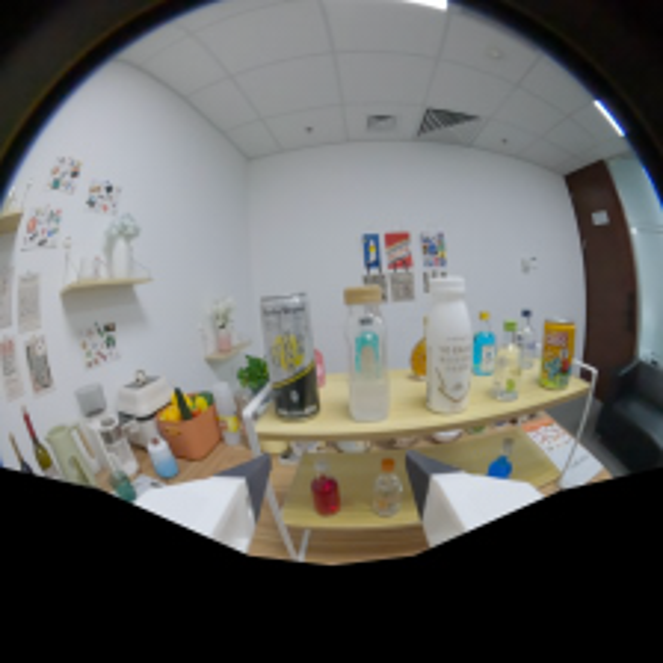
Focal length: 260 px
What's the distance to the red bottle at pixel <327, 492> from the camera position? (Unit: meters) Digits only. 0.301
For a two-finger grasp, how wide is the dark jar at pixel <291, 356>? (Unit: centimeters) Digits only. 4.5
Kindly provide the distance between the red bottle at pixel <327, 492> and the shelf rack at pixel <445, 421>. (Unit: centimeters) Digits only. 18.4
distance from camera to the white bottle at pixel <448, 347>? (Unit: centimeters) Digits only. 24.8
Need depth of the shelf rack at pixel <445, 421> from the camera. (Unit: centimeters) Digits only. 24.5
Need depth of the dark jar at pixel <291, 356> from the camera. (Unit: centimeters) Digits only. 27.1
